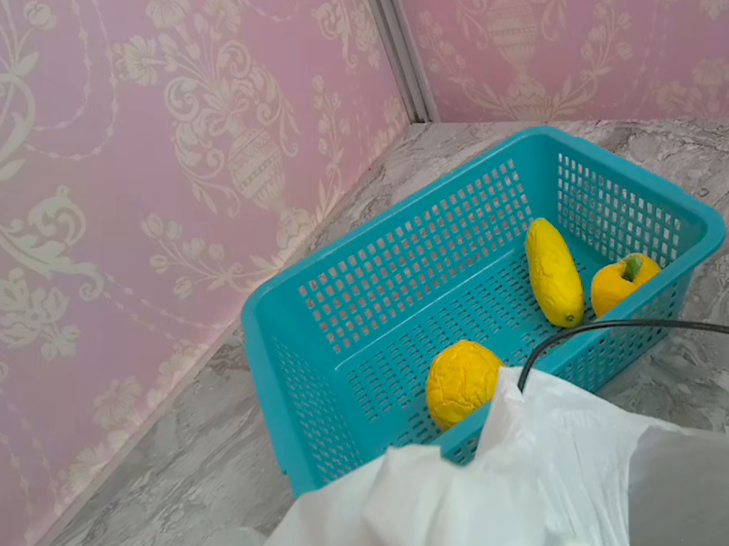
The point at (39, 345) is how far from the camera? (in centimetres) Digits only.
59.7
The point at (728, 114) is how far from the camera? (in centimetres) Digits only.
66.2
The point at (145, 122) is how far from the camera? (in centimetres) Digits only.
63.7
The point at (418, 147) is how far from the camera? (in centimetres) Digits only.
85.7
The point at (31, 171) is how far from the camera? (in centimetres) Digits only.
57.1
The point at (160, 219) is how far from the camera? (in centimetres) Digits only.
66.4
